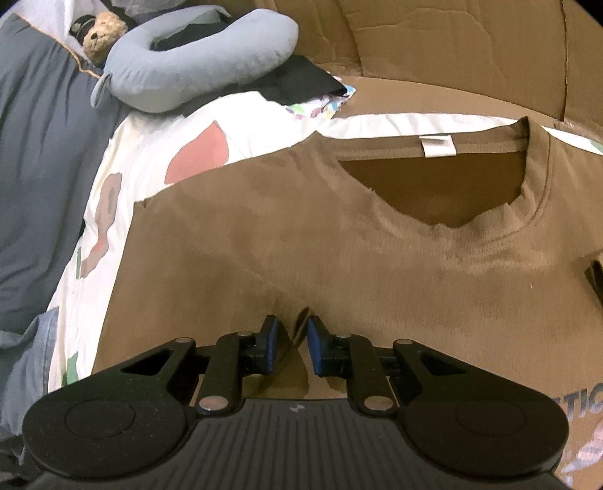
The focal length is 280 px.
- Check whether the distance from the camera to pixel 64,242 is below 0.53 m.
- Yes
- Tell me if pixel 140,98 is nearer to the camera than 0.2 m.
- No
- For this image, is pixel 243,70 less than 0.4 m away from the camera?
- Yes
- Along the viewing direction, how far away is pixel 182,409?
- 0.052 m
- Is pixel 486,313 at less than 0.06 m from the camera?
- No
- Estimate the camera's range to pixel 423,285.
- 0.147 m
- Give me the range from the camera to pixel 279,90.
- 0.304 m
